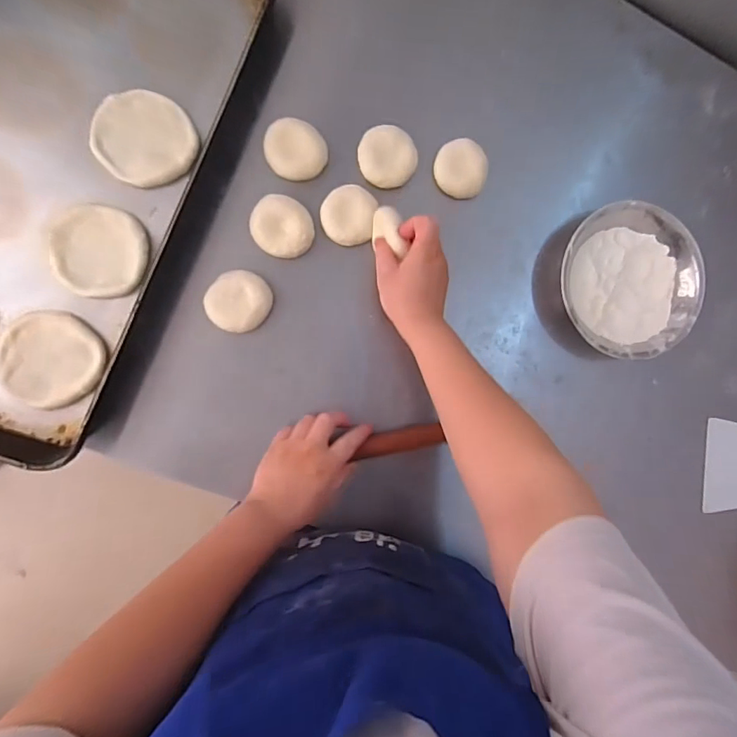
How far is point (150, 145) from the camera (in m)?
0.505
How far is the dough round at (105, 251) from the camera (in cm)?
50.8
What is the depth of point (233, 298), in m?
0.520
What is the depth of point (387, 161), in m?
0.540
